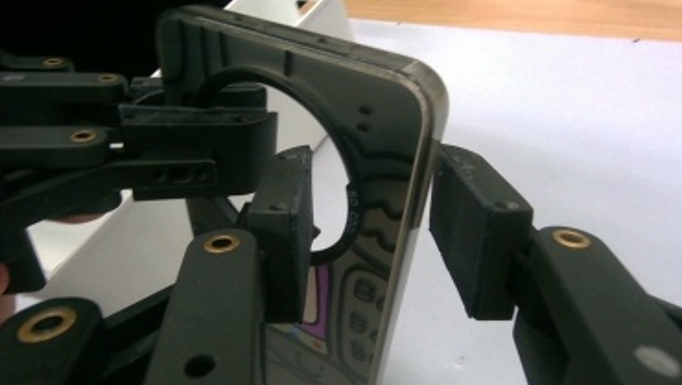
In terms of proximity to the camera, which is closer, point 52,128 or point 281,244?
point 281,244

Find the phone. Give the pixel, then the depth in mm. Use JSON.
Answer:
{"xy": [376, 105], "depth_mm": 83}

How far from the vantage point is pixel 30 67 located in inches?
4.98

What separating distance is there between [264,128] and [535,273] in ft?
0.245

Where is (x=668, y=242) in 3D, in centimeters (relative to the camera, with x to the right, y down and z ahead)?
(16.0, 2.4, 19.3)

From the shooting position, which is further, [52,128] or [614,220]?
[614,220]

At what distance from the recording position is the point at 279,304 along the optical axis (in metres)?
0.077

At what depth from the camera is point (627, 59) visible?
26.5 centimetres

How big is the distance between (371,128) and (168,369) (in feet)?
0.194

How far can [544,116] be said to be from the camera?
10.39 inches

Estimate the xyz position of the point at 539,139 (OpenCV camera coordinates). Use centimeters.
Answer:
(12.8, -3.4, 25.6)

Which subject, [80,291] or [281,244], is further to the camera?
[80,291]

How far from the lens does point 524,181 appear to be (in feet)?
0.794

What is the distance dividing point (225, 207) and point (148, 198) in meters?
0.025

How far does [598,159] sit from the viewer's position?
232mm

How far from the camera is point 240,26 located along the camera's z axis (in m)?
0.093

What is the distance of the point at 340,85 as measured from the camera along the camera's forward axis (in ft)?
0.281

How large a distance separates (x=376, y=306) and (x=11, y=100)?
0.383 feet
